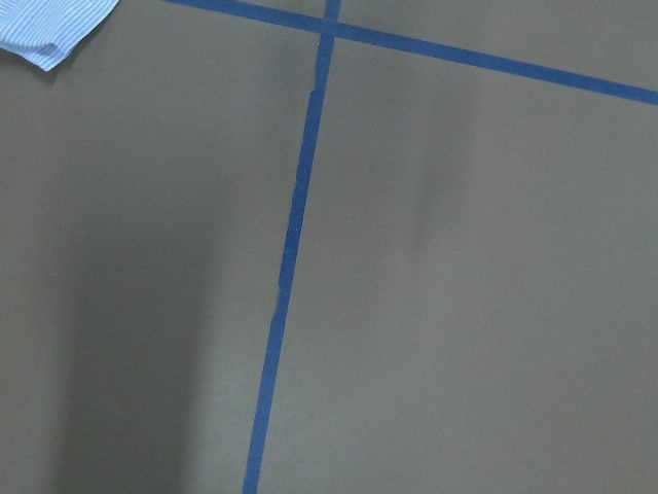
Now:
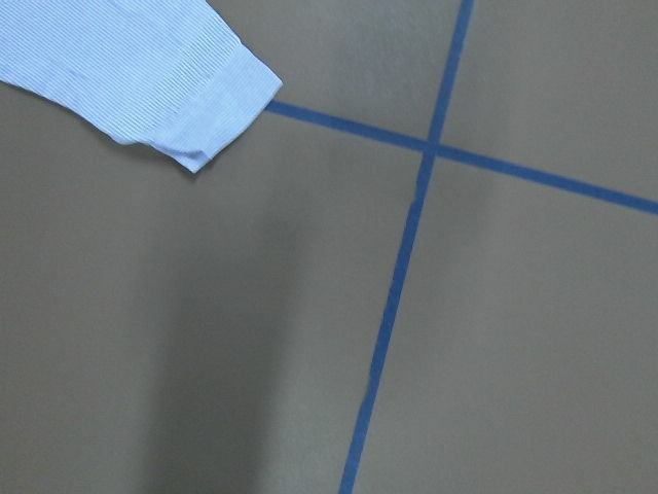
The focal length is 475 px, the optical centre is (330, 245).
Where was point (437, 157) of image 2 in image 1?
[336, 38]
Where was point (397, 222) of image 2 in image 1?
[296, 116]
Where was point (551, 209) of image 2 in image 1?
[465, 90]
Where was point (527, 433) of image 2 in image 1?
[453, 333]
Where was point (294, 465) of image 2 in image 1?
[205, 393]
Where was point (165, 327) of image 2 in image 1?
[36, 257]
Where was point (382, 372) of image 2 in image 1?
[294, 283]
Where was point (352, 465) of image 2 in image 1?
[269, 386]
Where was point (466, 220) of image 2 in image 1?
[373, 108]
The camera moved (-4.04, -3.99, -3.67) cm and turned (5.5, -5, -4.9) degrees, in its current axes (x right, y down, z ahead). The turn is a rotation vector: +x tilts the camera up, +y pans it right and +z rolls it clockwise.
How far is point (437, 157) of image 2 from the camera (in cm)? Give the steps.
Match in image 1: (336, 38)
Lens distortion: small
Corrected for the turn = (336, 38) rotated by (-5.5, 5, 4.9) degrees = (392, 92)
Parallax in y = 92 - 157 = -65 px
Pixels from centre = 92 - 245 = -153 px
Depth = (focal length * move down - pixels from centre * move ahead) / parallax = (475 * (-3.99) - (-153) * (-3.67)) / (-65) = (-1895.25 - 561.51) / (-65) = -2456.76 / (-65) = 37.8 cm
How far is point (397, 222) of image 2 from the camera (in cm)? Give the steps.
Match in image 1: (296, 116)
Lens distortion: small
Corrected for the turn = (296, 116) rotated by (-5.5, 5, 4.9) degrees = (347, 163)
Parallax in y = 163 - 222 = -59 px
Pixels from centre = 163 - 245 = -82 px
Depth = (focal length * move down - pixels from centre * move ahead) / parallax = (475 * (-3.99) - (-82) * (-3.67)) / (-59) = (-1895.25 - 300.94) / (-59) = -2196.19 / (-59) = 37.2 cm
